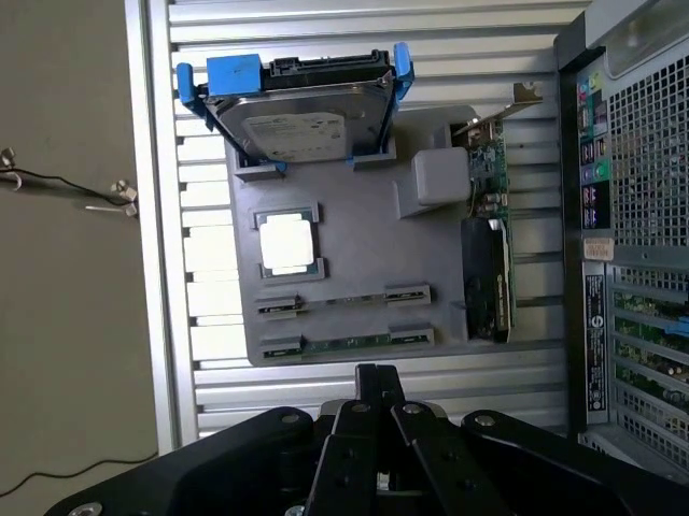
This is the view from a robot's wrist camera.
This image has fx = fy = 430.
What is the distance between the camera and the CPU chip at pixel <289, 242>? ~35.3 centimeters
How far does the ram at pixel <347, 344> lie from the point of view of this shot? ~36.0 centimeters
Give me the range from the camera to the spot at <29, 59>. ~122.3 centimeters
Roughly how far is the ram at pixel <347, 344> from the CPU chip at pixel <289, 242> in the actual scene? ~9.9 centimeters
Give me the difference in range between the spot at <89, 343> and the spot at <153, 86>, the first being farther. ~86.3 centimeters
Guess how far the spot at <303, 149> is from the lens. ~31.8 centimeters
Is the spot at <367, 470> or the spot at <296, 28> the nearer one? the spot at <367, 470>
